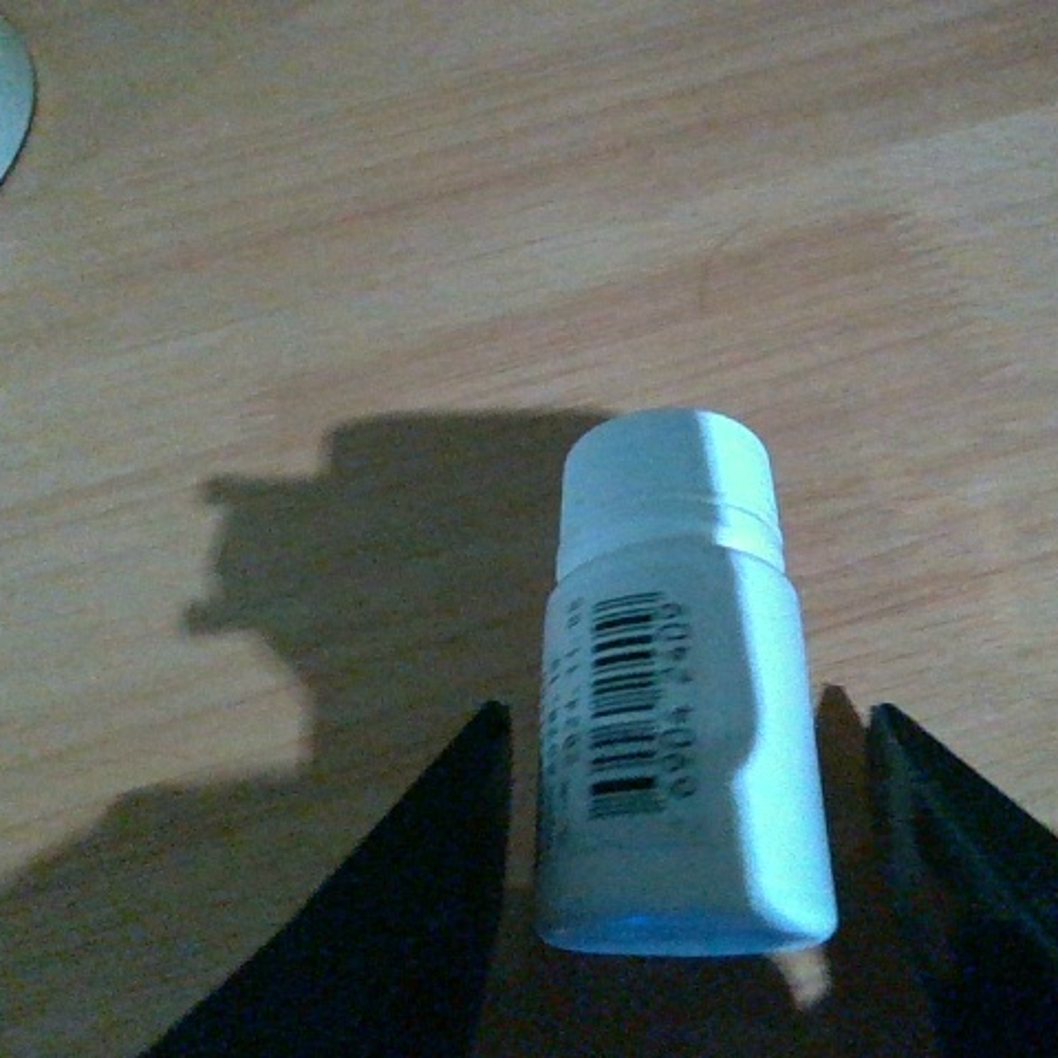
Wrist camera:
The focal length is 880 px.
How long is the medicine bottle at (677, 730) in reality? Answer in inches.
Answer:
2 inches
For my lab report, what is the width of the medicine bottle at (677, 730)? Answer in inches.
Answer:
1 inch
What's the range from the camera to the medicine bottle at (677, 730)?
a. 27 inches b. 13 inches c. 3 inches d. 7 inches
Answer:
c. 3 inches
